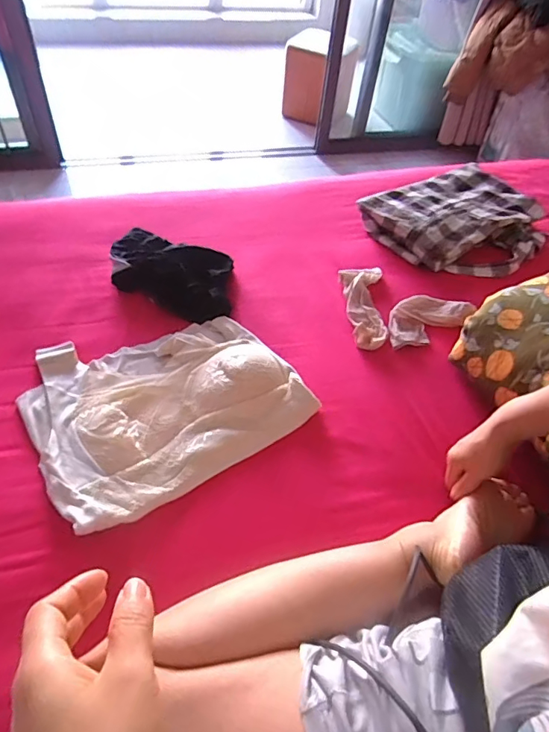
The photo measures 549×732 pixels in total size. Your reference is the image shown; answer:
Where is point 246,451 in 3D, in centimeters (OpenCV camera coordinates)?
(-3.4, 10.5, 59.8)

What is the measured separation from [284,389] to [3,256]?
1.711 feet

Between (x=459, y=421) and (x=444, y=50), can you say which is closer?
(x=459, y=421)

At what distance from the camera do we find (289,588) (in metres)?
0.439

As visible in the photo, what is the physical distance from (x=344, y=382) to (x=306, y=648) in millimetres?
351

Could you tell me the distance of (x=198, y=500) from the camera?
551mm

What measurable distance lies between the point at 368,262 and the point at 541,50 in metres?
1.354

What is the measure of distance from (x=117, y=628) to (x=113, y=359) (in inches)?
19.36

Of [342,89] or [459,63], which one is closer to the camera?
[459,63]

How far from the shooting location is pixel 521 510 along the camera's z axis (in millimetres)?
585

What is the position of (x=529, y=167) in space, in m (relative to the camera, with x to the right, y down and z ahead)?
(0.570, -0.443, 1.081)

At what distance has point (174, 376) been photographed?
647mm

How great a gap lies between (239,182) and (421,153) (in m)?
0.794

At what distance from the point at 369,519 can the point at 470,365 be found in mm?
245

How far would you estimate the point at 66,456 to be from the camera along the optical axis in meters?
0.556

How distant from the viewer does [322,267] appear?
832 mm

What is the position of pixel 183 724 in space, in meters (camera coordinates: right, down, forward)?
(-0.066, 0.260, 0.351)

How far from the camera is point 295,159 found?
1961mm

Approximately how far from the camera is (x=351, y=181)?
1.014 meters

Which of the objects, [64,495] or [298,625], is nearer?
[298,625]

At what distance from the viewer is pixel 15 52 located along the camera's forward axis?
1.485 metres

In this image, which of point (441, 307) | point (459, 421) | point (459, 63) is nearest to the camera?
point (459, 421)

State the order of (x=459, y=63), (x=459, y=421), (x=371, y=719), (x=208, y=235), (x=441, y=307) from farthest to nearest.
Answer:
(x=459, y=63) → (x=208, y=235) → (x=441, y=307) → (x=459, y=421) → (x=371, y=719)
